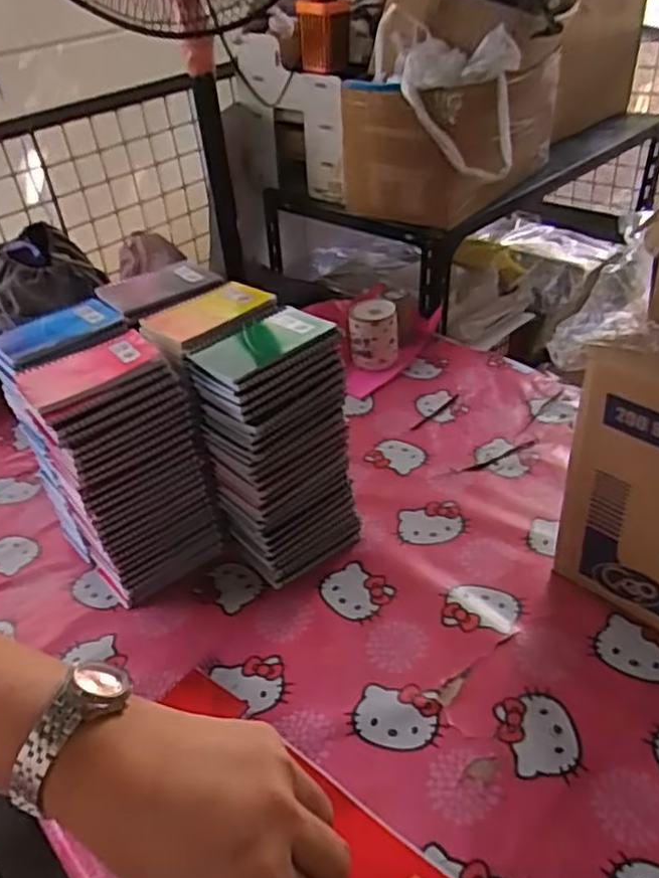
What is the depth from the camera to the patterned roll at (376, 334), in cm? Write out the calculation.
Edge pixels: (373, 297), (373, 371)
Real size parallel to the image plane ~ 12.7 cm
Size in pixels = 371 - 297 = 74 px
Focal length ~ 690 px
Distance = focal length * real size / size in pixels = 690 * 12.7 / 74 = 118.4 cm
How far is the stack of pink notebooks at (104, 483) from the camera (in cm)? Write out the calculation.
Edge pixels: (71, 353), (186, 576)
Real size parallel to the image plane ~ 28.4 cm
Size in pixels = sqrt((186 - 71)**2 + (576 - 353)**2) = 251 px
Distance = focal length * real size / size in pixels = 690 * 28.4 / 251 = 78.1 cm
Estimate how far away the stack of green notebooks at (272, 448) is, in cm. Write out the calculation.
Edge pixels: (256, 320), (311, 569)
Real size parallel to the image plane ~ 28.7 cm
Size in pixels = sqrt((311 - 256)**2 + (569 - 320)**2) = 255 px
Distance = focal length * real size / size in pixels = 690 * 28.7 / 255 = 77.7 cm
